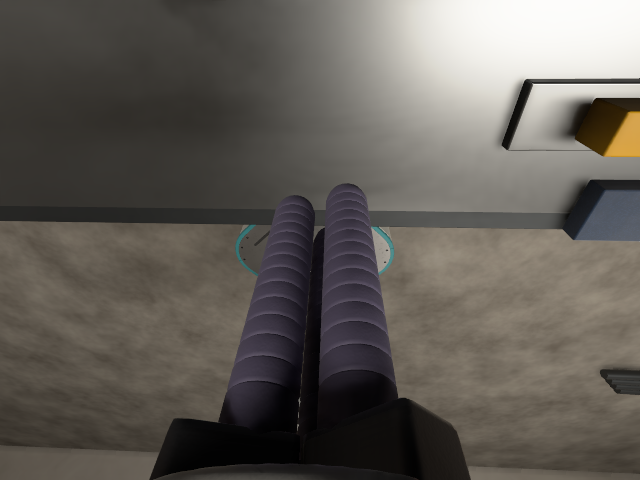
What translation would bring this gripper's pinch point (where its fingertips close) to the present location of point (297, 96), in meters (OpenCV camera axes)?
(-0.021, -0.110, 0.127)

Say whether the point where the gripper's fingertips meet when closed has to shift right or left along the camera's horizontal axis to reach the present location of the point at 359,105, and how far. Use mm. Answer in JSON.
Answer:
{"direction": "right", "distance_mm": 32}

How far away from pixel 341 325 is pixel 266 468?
37 millimetres

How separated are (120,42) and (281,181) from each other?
16.9 cm

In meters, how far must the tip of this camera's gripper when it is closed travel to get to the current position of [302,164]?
0.178

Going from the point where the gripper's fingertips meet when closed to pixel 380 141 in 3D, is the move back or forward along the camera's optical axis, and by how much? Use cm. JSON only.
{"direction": "forward", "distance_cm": 14.8}

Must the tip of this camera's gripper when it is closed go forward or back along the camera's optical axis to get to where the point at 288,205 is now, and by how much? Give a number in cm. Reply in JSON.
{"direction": "back", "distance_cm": 1.8}

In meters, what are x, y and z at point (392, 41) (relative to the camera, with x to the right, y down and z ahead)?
(0.056, -0.153, 0.240)

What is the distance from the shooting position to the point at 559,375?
2075 millimetres

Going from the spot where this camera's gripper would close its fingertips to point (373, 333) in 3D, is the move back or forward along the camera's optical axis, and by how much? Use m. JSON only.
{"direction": "back", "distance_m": 0.070}

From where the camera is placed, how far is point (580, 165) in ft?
0.968

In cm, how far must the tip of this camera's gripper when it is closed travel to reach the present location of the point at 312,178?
18.2

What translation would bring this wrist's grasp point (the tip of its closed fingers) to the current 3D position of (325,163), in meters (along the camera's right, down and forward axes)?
(0.003, -0.062, 0.164)

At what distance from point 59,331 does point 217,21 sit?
248.8cm

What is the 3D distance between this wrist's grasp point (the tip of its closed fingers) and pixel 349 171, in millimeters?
179

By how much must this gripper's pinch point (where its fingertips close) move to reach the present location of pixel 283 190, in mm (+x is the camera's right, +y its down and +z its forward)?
(-40, -39, 185)

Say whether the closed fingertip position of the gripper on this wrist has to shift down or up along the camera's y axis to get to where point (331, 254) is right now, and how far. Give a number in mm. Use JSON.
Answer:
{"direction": "down", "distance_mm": 17}

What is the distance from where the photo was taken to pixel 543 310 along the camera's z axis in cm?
168.5

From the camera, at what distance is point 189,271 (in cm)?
161.2

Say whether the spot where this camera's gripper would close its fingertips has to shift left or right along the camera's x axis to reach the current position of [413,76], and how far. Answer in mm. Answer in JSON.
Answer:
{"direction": "right", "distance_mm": 74}
